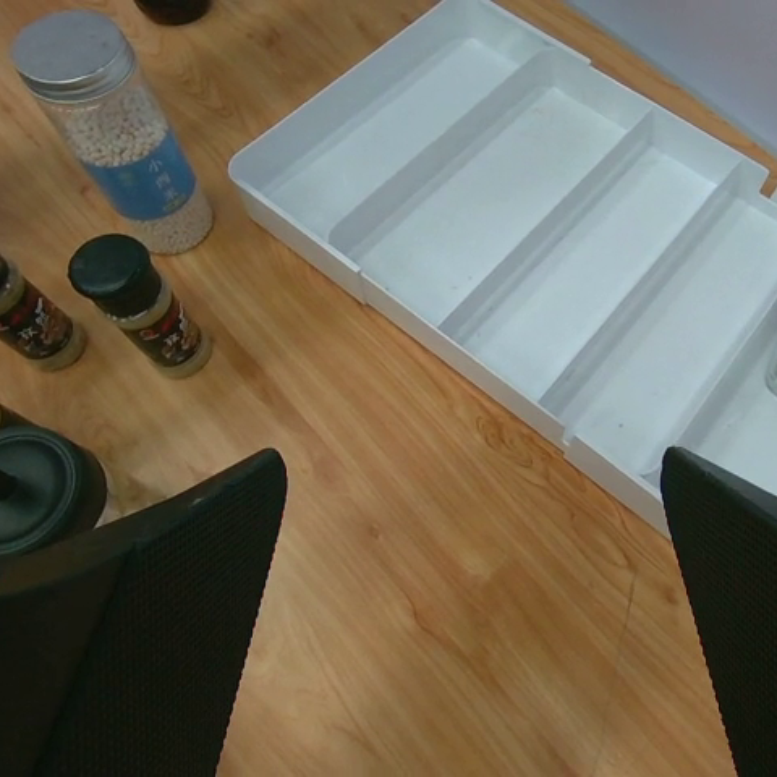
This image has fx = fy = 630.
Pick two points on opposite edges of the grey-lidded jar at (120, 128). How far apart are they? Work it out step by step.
Actual size ≈ 5.6 cm
Edges: (77, 158), (156, 104)
Size in pixels = √((156 - 77)² + (158 - 104)²) = 96 px
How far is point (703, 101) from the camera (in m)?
0.561
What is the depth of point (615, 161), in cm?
49.1
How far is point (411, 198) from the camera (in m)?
0.473
